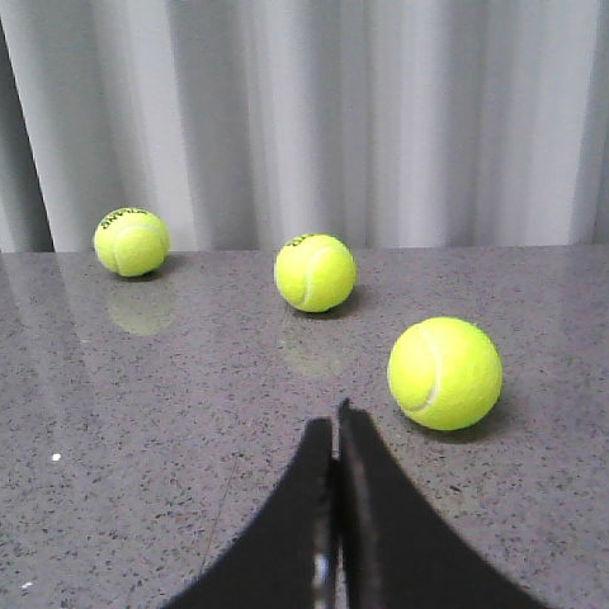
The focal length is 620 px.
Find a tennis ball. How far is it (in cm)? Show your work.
Position in the image: (445, 371)
Edge pixels: (387, 374), (503, 374)
Apparent size = 503 - 387 = 116 px
Real size: about 6.7 cm
Depth = focal length * real size / apparent size = 620 * 6.7 / 116 = 35.8 cm
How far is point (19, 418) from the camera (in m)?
0.41
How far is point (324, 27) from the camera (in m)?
0.60
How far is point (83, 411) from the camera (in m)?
0.42
